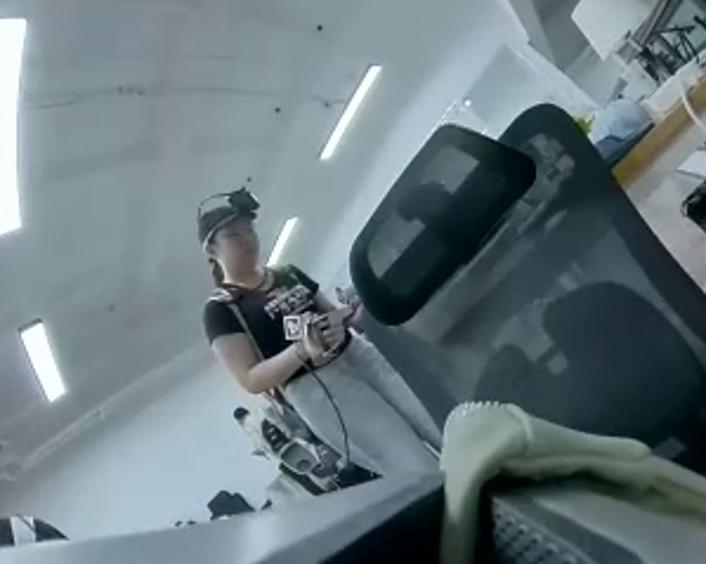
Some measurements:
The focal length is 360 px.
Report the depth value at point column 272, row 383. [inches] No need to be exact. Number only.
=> 43
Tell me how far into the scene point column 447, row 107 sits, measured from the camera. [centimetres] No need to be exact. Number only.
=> 427
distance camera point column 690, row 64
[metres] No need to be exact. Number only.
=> 0.34
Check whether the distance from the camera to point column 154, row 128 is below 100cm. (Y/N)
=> N
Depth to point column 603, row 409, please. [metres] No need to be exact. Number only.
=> 0.36
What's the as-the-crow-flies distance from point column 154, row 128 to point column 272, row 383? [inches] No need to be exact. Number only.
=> 125
